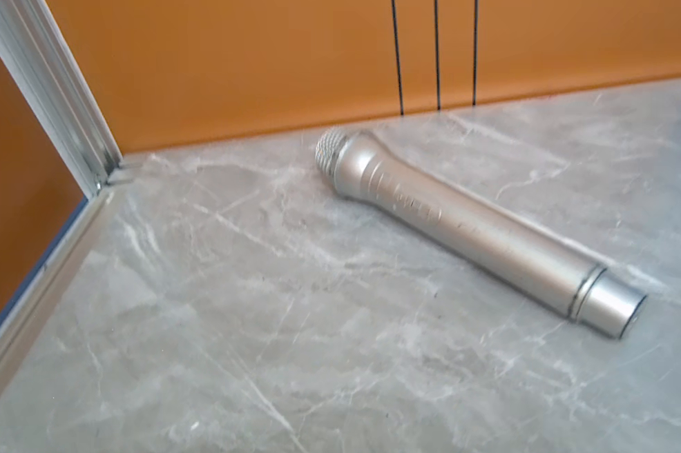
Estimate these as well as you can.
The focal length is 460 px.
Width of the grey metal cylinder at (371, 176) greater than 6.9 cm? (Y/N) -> N.
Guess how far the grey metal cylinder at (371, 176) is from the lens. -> ~32.1 cm.
